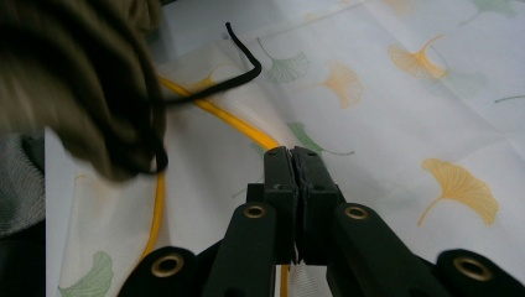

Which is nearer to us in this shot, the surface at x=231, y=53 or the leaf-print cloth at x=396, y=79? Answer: The leaf-print cloth at x=396, y=79 is closer.
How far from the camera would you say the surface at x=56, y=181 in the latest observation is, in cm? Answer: About 23.3 cm from the camera.
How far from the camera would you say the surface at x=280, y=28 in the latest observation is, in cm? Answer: Approximately 29.3 cm.
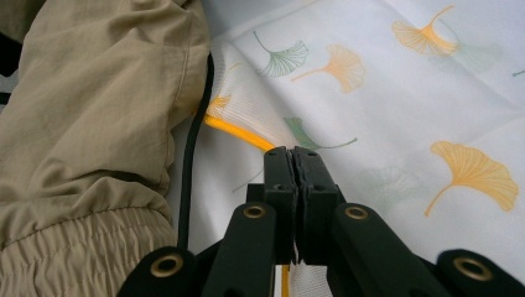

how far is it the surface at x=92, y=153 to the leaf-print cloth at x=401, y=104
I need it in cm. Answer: About 21.6 cm.
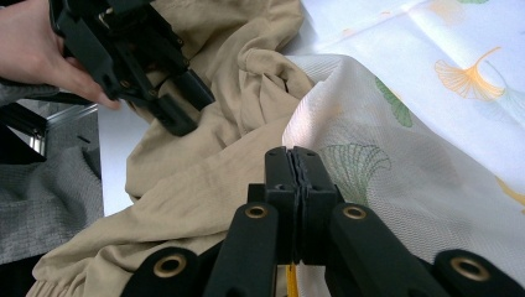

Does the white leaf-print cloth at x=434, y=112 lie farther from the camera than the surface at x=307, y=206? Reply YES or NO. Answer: YES.
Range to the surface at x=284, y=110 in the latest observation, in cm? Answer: Maybe 22.0 cm.
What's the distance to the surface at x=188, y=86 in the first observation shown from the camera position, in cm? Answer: About 26.3 cm from the camera.
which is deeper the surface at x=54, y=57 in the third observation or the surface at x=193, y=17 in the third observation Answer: The surface at x=193, y=17 in the third observation is farther.
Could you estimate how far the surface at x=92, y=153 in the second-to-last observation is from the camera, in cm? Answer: The surface at x=92, y=153 in the second-to-last observation sits about 15.4 cm away.
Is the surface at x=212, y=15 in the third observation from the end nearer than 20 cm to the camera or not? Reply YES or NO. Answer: NO.
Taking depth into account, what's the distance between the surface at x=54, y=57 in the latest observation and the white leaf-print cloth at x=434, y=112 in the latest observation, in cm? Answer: Looks like 31.9 cm.
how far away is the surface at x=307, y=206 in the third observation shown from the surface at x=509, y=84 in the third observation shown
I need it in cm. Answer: I'd say 24.9 cm.
